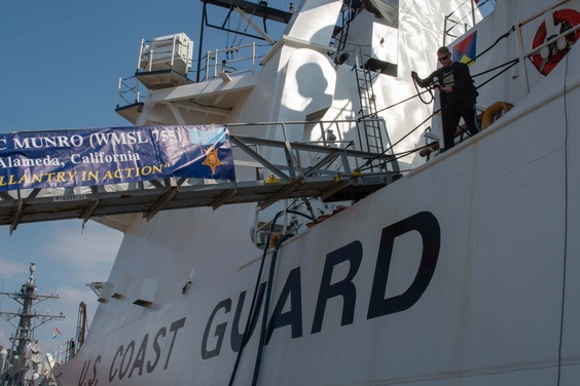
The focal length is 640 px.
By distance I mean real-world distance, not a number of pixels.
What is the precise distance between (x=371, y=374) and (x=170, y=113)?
10676mm

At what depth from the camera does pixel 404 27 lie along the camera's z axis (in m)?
12.1

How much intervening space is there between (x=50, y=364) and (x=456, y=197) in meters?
46.8

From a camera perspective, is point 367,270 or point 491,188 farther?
point 367,270

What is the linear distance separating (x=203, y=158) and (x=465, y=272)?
350 cm

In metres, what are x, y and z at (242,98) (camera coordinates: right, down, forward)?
(-1.02, -2.04, 13.46)

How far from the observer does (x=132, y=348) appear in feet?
40.8

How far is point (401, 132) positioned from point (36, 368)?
145 ft

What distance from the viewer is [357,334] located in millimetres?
6140

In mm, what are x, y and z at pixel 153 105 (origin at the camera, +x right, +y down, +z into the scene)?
(-3215, -2076, 14801)

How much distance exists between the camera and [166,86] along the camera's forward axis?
14.7 metres

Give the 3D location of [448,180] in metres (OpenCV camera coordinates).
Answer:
(1.39, -0.12, 5.67)

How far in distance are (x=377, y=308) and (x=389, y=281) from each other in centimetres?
26

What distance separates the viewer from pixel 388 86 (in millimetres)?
11317

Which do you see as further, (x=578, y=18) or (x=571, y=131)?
(x=578, y=18)

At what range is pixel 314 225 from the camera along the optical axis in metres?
7.69

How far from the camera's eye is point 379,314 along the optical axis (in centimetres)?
593

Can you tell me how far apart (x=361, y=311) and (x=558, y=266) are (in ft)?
7.47

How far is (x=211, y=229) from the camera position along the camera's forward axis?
11029mm

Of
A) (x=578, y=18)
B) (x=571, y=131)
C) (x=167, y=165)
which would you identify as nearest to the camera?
(x=571, y=131)

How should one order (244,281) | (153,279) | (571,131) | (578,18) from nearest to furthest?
1. (571,131)
2. (578,18)
3. (244,281)
4. (153,279)

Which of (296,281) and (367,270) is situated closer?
(367,270)

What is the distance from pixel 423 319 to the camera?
5377mm
